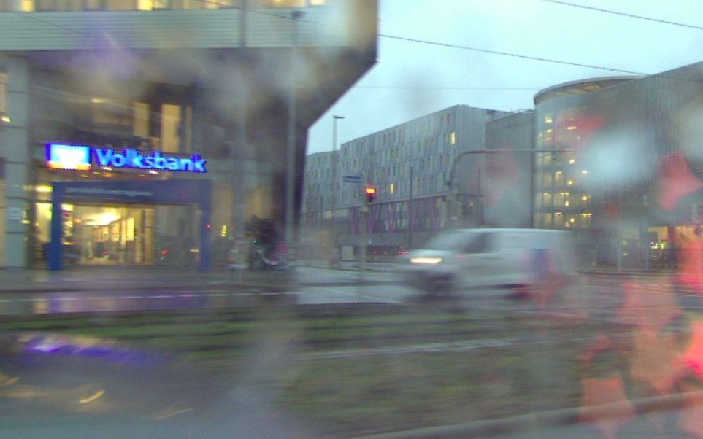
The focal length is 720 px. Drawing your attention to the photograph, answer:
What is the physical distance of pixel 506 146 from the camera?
30851 mm

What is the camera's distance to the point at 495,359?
7.39m

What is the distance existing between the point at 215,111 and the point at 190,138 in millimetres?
5182

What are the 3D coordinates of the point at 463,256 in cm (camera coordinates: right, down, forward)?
(310, 97, 1934)

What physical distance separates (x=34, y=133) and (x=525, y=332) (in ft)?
90.9

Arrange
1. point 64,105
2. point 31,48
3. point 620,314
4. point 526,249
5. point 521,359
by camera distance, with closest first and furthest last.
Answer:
1. point 521,359
2. point 620,314
3. point 526,249
4. point 31,48
5. point 64,105

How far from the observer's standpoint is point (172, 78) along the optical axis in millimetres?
34471

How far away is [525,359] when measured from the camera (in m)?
7.91

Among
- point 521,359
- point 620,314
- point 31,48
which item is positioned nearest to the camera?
point 521,359

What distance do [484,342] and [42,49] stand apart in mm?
26388

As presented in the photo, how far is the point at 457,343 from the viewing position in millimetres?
9157

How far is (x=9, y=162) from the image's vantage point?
30.7 metres

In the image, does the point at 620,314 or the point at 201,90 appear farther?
the point at 201,90

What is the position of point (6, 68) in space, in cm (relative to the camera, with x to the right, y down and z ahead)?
(-1347, -571, 3042)

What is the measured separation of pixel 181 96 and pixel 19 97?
7852 millimetres

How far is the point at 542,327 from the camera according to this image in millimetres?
10929

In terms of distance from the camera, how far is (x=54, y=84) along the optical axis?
107ft

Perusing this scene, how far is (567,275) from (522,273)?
57.9 inches

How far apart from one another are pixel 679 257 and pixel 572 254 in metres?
35.7

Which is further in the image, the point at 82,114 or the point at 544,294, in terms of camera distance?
the point at 82,114

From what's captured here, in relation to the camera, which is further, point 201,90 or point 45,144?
point 201,90

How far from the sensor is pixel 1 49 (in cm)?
3044

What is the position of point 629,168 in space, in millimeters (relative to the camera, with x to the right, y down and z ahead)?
(14541, -2587, 36189)
